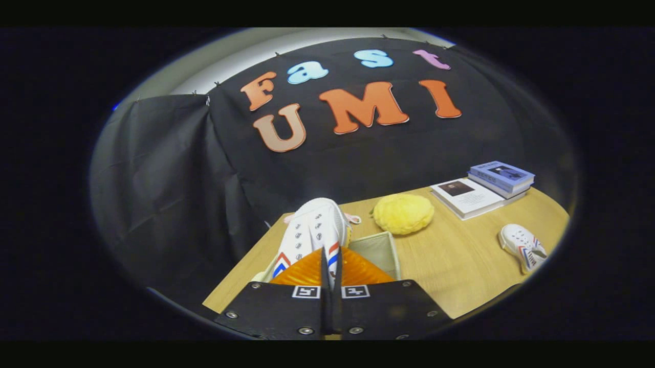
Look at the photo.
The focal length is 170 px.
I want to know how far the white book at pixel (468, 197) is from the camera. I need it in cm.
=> In this image, the depth of the white book at pixel (468, 197) is roughly 40.6 cm.
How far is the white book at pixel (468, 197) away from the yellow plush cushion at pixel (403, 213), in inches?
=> The white book at pixel (468, 197) and the yellow plush cushion at pixel (403, 213) sit about 10.9 in from each other.
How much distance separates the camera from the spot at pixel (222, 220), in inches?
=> From the lens, the spot at pixel (222, 220) is about 30.6 in away.
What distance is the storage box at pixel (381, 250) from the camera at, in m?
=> The storage box at pixel (381, 250) is at a depth of 0.237 m.
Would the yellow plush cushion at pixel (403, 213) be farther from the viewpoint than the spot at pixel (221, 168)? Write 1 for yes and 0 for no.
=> 0
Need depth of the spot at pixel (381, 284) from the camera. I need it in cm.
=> In camera coordinates, the spot at pixel (381, 284) has a depth of 7.2 cm.
